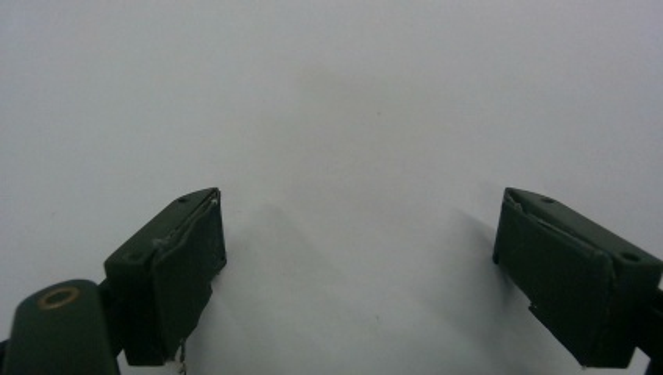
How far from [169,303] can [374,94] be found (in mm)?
102

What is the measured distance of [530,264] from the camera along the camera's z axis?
0.074m

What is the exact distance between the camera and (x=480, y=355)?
0.293ft

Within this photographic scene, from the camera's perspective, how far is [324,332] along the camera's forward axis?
0.302 feet

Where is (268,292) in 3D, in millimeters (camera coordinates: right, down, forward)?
(-18, 30, 97)

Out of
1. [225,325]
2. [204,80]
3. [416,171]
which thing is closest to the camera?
[225,325]

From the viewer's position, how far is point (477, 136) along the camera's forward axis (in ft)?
0.409

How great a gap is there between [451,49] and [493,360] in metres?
0.120

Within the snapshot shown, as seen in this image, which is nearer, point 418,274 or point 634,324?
point 634,324

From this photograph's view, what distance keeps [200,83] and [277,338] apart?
3.97 inches

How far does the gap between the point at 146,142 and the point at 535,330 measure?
0.452 feet

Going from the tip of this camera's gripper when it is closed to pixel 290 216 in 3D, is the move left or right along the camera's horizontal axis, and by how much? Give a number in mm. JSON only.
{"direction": "left", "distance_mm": 22}

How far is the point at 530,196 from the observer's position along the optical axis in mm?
82

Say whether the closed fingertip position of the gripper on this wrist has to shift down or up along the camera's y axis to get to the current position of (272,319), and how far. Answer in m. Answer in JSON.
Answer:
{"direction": "down", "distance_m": 0.030}

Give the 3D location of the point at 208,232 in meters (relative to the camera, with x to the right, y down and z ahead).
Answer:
(-0.029, 0.011, 0.080)

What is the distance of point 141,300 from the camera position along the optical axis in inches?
2.29

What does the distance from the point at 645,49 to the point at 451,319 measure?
0.153 meters

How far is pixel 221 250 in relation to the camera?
0.096 m

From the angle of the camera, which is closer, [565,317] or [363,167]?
[565,317]

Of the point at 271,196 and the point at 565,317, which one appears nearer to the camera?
the point at 565,317

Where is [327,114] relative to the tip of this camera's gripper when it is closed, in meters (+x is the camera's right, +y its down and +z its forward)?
(-0.010, -0.034, 0.016)

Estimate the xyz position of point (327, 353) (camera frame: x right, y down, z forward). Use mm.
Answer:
(-1, 44, 90)

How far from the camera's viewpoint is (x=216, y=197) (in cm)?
8.6

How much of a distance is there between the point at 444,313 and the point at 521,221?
0.113ft

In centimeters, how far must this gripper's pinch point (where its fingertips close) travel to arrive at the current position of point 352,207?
0.3

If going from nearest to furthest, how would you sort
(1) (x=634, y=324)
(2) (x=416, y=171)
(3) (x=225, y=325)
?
(1) (x=634, y=324) → (3) (x=225, y=325) → (2) (x=416, y=171)

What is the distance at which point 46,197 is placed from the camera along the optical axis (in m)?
0.112
